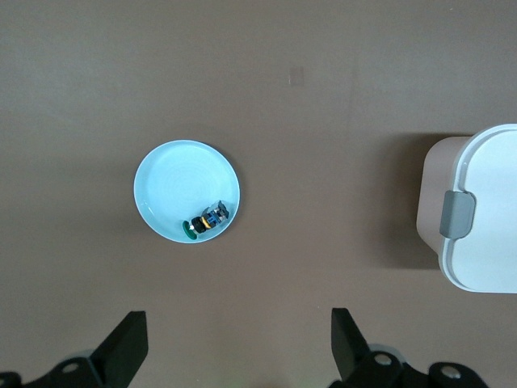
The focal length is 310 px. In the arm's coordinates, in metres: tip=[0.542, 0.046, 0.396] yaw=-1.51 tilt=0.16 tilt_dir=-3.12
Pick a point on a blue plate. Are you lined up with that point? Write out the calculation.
Blue plate: at (183, 175)
Spot straight below the gripper: (256, 175)
Error right in the image: about -0.129 m
Error up in the image: about 0.002 m
Image right, in the arm's axes = (cos(yaw), sin(yaw)) = (cos(-1.51), sin(-1.51)) = (0.061, -0.998)
Image up, in the arm's axes = (-sin(yaw), cos(yaw)) = (0.998, 0.061)
Move = error right * image right + error up * image up = -0.129 * (0.061, -0.998) + 0.002 * (0.998, 0.061) = (-0.006, 0.129) m
New position = tip + move = (0.542, 0.046) + (-0.006, 0.129) = (0.536, 0.175) m
Length of the move = sqrt((-0.006)^2 + 0.129^2) = 0.129 m
Lined up (within 0.02 m)? 0.129 >= 0.02, so no
